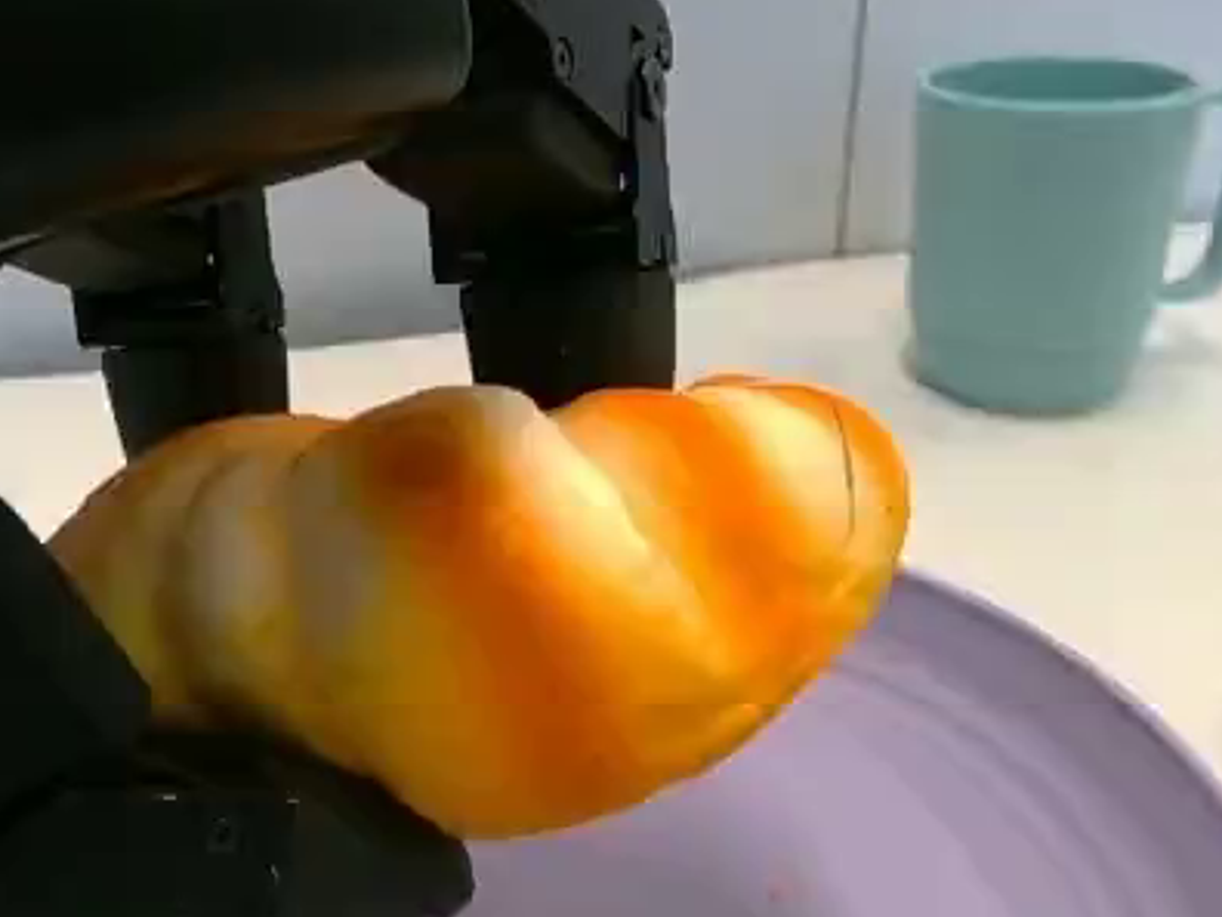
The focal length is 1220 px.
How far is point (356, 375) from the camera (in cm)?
37.1
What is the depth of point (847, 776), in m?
0.204
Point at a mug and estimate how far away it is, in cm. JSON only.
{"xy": [1059, 223], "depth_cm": 27.9}
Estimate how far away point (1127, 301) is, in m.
0.293
